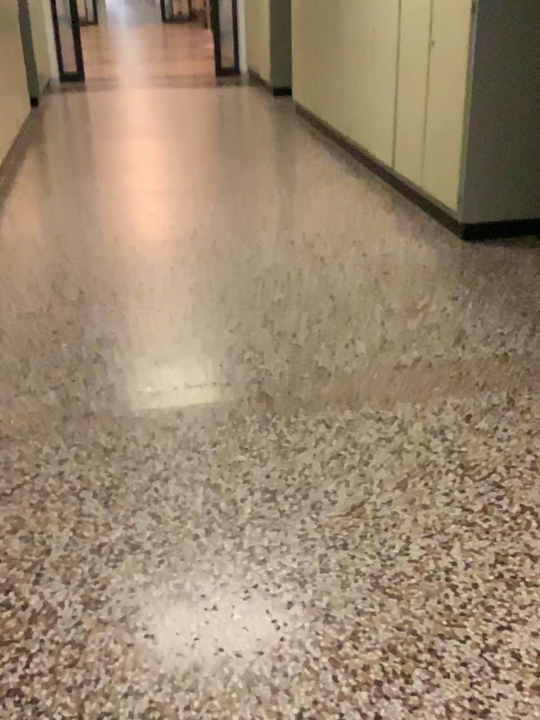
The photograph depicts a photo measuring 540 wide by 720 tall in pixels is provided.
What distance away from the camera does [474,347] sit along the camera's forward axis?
3.39m

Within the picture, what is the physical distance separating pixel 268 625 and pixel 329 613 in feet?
0.48

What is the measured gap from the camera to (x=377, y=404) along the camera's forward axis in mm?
2973

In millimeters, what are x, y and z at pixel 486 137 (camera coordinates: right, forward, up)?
(1108, 4440, 1138)

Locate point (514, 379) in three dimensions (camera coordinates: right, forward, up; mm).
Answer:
(885, 3107, -71)

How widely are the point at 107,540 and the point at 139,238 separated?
2.79m

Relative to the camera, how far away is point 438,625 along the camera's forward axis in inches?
76.9

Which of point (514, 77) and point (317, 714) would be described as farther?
point (514, 77)

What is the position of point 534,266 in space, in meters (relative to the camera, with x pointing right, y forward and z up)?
(1.33, 4.32, 0.47)

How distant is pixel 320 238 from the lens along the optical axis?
471 cm

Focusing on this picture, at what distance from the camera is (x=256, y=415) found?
292 cm

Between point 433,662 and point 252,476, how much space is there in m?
0.89

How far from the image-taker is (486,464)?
259cm

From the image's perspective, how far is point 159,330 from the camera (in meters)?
3.62

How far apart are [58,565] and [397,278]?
246 cm

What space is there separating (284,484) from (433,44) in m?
3.23

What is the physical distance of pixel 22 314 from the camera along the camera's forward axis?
3851 millimetres

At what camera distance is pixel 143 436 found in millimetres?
2803

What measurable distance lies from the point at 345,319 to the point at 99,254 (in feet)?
5.13
